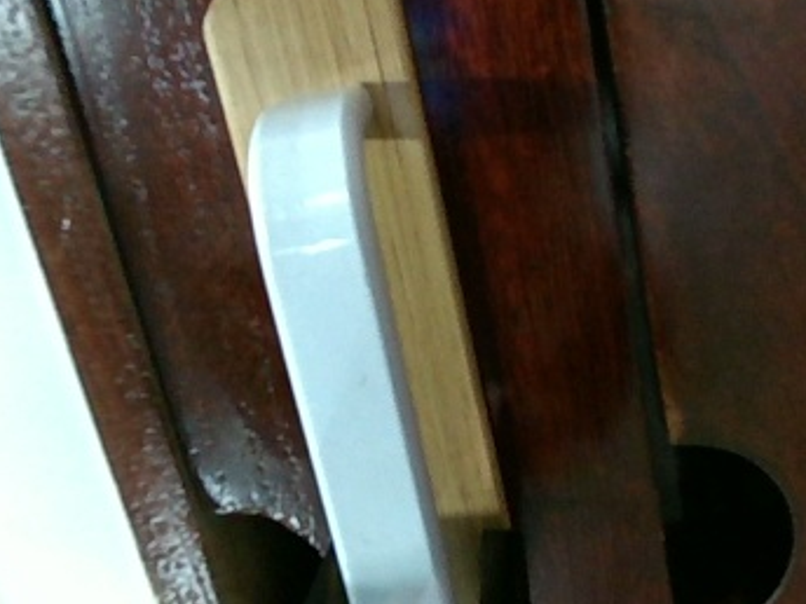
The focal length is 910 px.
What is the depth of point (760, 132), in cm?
14.2
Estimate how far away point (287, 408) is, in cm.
15.6
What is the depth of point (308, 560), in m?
0.170
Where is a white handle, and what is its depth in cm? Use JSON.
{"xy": [308, 195], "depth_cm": 11.7}
